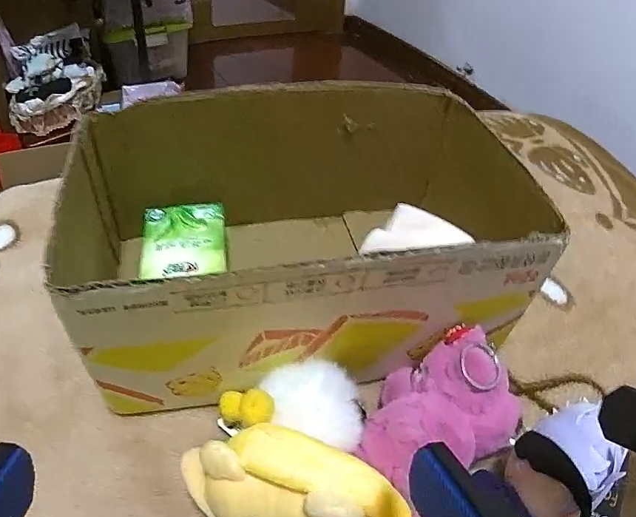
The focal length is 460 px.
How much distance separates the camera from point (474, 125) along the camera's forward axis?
274 mm

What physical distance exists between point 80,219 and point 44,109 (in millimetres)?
986

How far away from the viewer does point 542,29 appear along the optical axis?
1190 mm

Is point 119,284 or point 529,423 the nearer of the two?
point 119,284

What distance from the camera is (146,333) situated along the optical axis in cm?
17.0

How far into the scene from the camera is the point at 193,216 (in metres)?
0.281

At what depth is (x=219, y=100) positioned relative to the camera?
25.3 centimetres

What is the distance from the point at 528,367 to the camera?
0.896 ft

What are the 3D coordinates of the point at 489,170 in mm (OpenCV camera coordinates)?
(108, -56, 267)

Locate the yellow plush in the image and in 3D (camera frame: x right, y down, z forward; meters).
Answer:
(303, 508), at (-0.002, 0.086, 0.141)

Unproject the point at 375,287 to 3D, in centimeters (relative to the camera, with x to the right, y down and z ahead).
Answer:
(2.3, 1.1, 18.5)

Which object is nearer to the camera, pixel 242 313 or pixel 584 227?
pixel 242 313

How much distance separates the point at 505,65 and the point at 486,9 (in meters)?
0.208

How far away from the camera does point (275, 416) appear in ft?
0.610

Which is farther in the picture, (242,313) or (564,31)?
(564,31)

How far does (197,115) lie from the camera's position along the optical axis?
10.05 inches

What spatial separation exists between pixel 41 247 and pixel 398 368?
0.270 meters

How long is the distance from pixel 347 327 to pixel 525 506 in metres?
0.122
